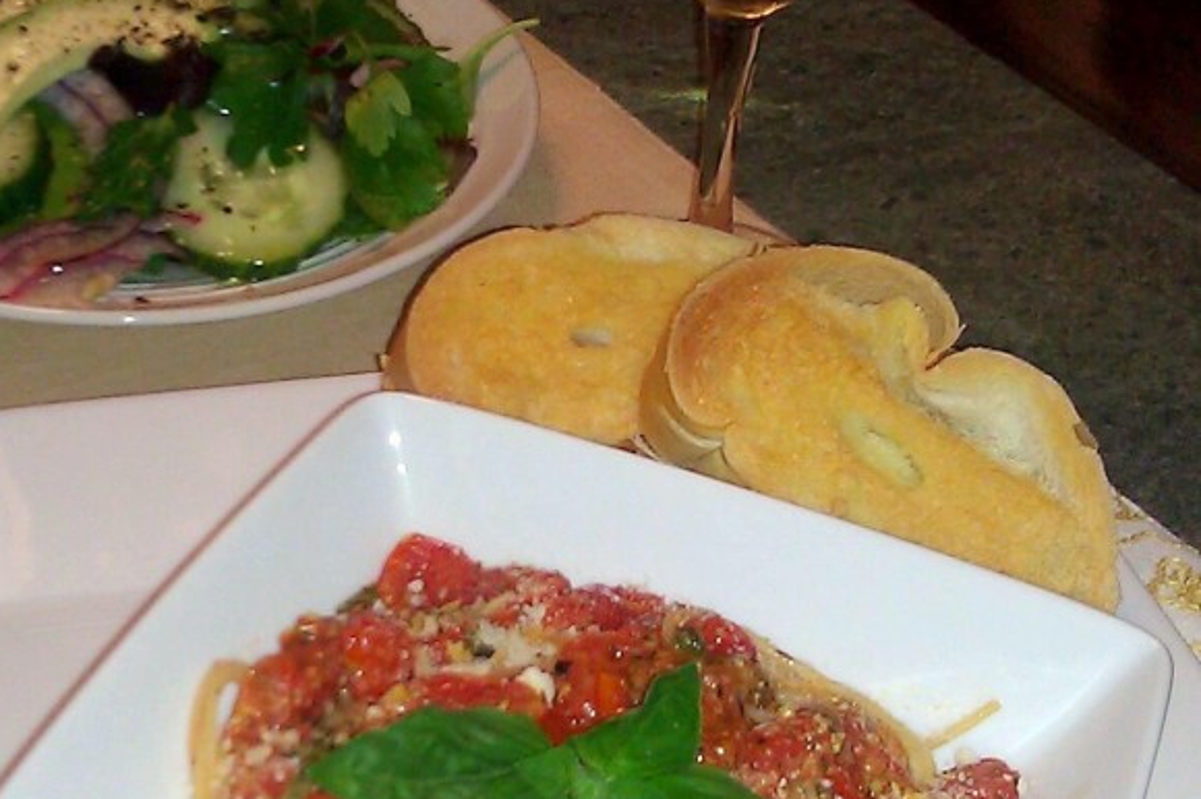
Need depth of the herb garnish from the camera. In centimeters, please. Approximately 46.7 centimetres.
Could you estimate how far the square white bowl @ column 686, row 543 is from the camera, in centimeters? It's about 54.5 centimetres away.
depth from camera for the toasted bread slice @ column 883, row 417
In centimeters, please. Maybe 56.0 centimetres.
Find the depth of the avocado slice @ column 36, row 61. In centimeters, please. I'd say 62.4 centimetres.
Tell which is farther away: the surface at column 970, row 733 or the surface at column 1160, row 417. My answer is the surface at column 1160, row 417.
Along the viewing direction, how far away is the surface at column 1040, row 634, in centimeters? 51.9 centimetres or so.
